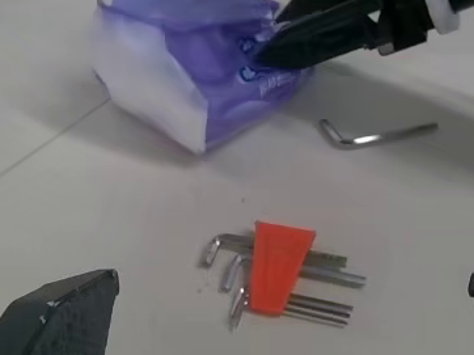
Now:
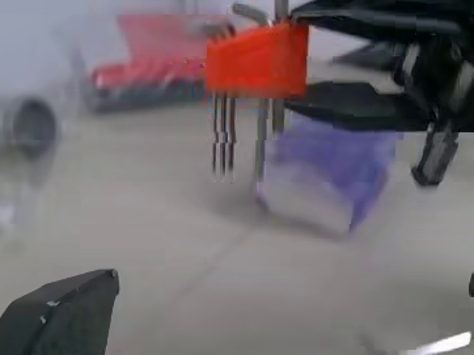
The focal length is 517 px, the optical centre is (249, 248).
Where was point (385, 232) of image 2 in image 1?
hidden
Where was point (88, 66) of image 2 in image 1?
out of view
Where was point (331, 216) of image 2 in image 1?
hidden
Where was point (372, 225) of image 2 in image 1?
hidden
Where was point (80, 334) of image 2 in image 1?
on the gripper
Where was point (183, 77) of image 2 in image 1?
out of view
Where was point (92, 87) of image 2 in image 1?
out of view
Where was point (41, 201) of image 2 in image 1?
out of view
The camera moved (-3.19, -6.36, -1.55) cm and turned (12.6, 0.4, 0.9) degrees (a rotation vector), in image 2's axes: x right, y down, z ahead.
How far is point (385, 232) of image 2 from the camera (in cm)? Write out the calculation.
Match in image 1: hidden, so can't triangulate
Depth by eye ≈ 42.2 cm
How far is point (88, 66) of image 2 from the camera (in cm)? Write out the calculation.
Match in image 1: out of view, so can't triangulate
Depth by eye ≈ 56.6 cm
